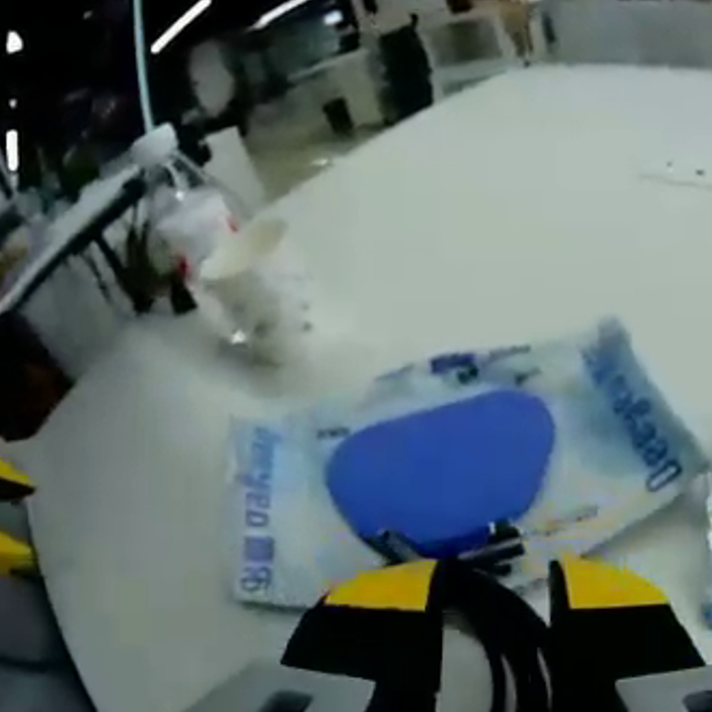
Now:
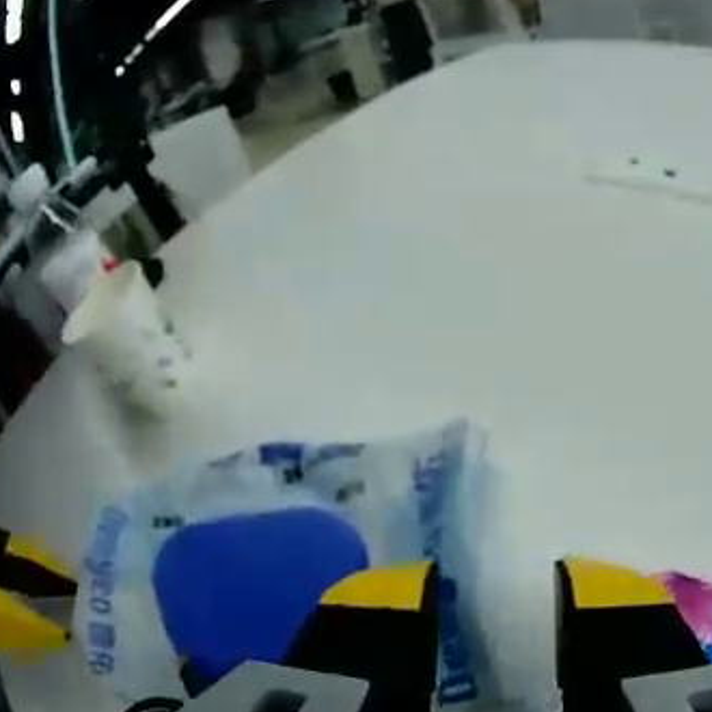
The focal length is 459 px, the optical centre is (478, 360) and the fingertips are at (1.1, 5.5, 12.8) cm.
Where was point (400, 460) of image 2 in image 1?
[567, 349]
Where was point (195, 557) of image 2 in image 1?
[369, 455]
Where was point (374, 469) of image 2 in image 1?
[545, 358]
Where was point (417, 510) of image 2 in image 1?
[591, 377]
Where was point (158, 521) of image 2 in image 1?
[322, 433]
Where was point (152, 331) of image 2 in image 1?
[299, 275]
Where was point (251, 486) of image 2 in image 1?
[421, 391]
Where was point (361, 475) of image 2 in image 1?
[535, 364]
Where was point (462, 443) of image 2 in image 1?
[621, 329]
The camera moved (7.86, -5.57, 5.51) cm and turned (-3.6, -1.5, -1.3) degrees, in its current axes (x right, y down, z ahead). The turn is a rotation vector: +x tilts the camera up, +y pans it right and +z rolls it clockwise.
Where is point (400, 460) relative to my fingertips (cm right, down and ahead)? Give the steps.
In image 1: (567, 349)
Lens distortion: small
With the camera's turn undone = (567, 349) rotated by (3.6, 1.5, 1.3) degrees = (580, 322)
Parallax in x = 580 - 400 = 180 px
Pixels from centre = 580 - 478 = 102 px
Depth = (focal length · move right - pixels from centre · move ahead) / parallax = (459 · 7.86 - 102 · 5.51) / 180 = (3607.74 - 562.02) / 180 = 3045.72 / 180 = 16.9 cm
Right of the camera ≈ -3.0 cm
Down from the camera ≈ 3.8 cm
From the fingertips = (right, down, depth) - fingertips = (-3.0, 3.8, 16.9) - (1.1, 5.5, 12.8) = (-4.1, -1.7, 4.1) cm
Would the fingertips close on that exact spot? no
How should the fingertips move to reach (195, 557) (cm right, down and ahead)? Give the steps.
In image 1: (369, 455)
Lens distortion: too large to triangulate
Depth ≈ 15.6 cm
Right of the camera ≈ -12.2 cm
Down from the camera ≈ 8.5 cm
From the fingertips = (right, down, depth) - fingertips = (-12.2, 8.5, 15.6) - (1.1, 5.5, 12.8) = (-13.3, 3.0, 2.8) cm
Would the fingertips close on that exact spot? no
